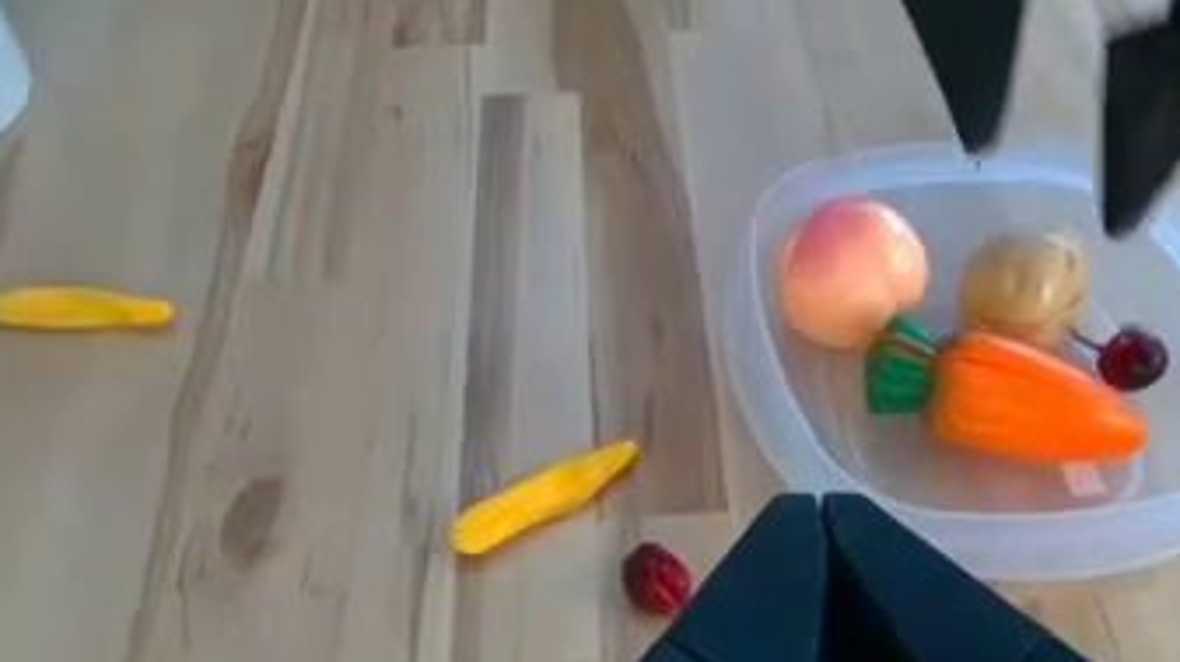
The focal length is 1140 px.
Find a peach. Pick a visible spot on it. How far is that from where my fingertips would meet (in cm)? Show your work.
Where the fingertips would meet: pixel (828, 545), depth ≈ 10.9 cm
Peach: pixel (852, 257), depth ≈ 40.1 cm
Forward = object depth − fingertip depth = 40.1 − 10.9 = 29.2 cm
Right of the fingertips ≈ 3.7 cm
Down from the fingertips ≈ -5.1 cm
Total distance = √(forward² + right² + down²) = √(29.2² + 3.7² + (-5.1)²) = 29.9 cm
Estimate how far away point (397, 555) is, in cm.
35.0
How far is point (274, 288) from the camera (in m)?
0.424
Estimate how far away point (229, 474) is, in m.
0.367
